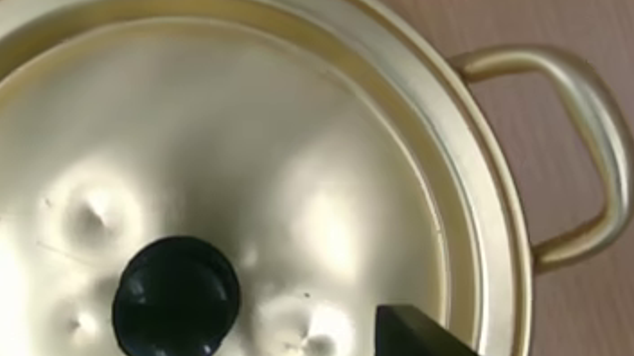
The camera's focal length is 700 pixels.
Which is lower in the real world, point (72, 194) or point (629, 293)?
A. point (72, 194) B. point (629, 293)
B
